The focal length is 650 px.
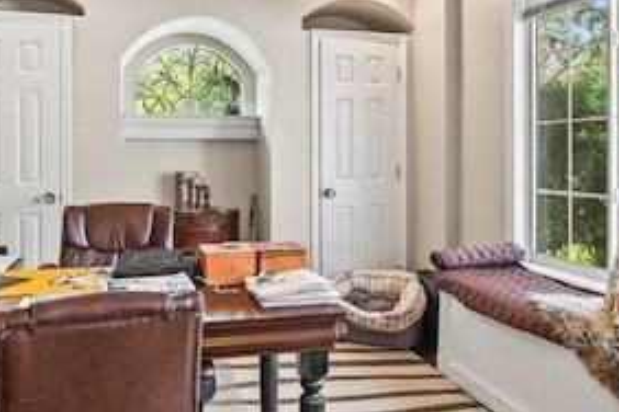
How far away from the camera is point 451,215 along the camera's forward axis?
14.3 ft

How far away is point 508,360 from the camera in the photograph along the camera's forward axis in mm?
3018

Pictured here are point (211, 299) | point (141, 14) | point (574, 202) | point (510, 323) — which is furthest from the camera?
point (141, 14)

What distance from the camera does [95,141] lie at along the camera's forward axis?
441 centimetres

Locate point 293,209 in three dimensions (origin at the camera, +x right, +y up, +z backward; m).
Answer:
(-0.12, -0.01, -4.79)

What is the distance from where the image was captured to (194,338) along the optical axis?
1640mm

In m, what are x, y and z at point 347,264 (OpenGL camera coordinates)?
(0.28, -0.42, -4.93)

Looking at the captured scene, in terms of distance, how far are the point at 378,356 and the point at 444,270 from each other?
748 millimetres

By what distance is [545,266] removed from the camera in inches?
141

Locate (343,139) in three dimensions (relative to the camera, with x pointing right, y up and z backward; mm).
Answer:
(251, 512, -4845)

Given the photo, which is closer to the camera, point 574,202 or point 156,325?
point 156,325

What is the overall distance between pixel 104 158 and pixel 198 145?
3.05ft

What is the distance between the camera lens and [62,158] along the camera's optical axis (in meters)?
4.35

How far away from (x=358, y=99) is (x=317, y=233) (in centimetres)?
105

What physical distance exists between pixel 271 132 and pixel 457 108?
133 centimetres

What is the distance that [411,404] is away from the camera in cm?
325

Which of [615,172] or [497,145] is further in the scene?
[497,145]

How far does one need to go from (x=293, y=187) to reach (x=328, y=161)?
0.33 m

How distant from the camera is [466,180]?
4.25 meters

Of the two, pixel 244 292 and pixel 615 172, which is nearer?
pixel 244 292

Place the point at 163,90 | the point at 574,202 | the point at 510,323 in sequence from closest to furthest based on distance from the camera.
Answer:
the point at 510,323, the point at 574,202, the point at 163,90

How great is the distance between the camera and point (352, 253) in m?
4.94

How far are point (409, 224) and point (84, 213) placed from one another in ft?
8.07
